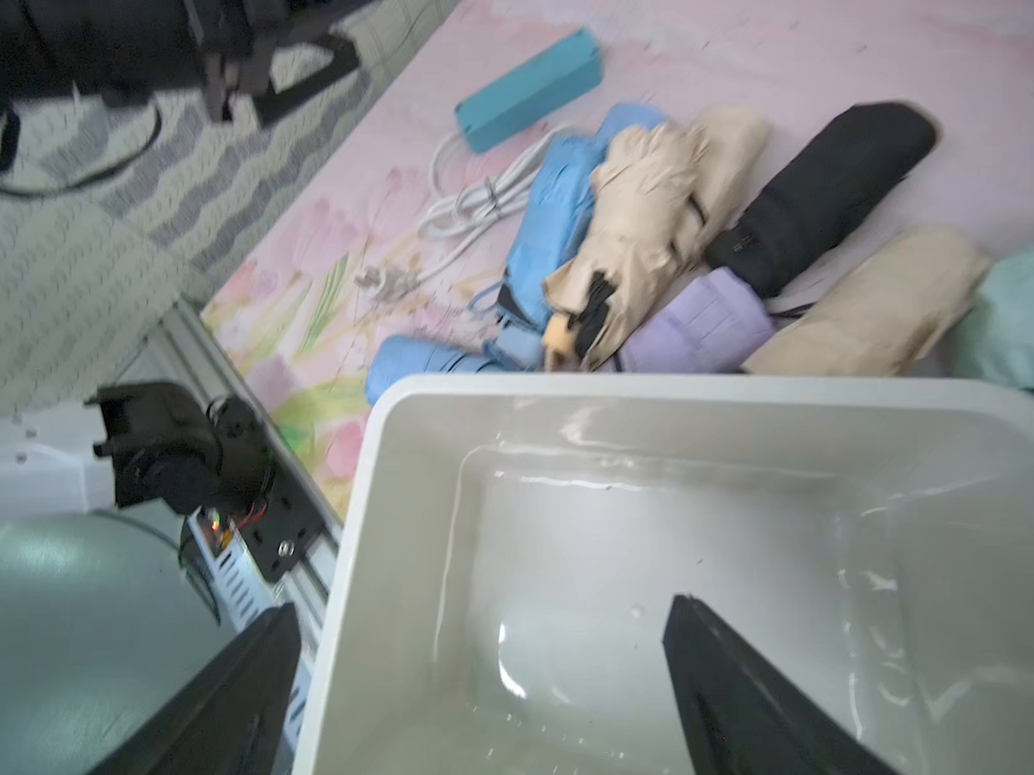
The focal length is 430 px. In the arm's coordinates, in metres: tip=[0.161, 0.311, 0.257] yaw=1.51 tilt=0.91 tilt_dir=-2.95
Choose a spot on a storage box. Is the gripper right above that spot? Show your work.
Storage box: at (878, 518)
Where the gripper would land: (586, 593)
Error right in the picture: about 0.184 m
Error up in the picture: about 0.042 m
Picture right, in the arm's axes = (cos(yaw), sin(yaw)) = (cos(1.51), sin(1.51)) = (0.061, 0.998)
Picture up, in the arm's axes = (-sin(yaw), cos(yaw)) = (-0.998, 0.061)
Move = error right * picture right + error up * picture up = 0.184 * (0.061, 0.998) + 0.042 * (-0.998, 0.061) = (-0.031, 0.186) m
Target = tip + move = (0.161, 0.311) + (-0.031, 0.186) = (0.130, 0.497) m
Distance to move = sqrt((-0.031)^2 + 0.186^2) = 0.189 m
Lined up (within 0.02 m)? 0.189 >= 0.02, so no
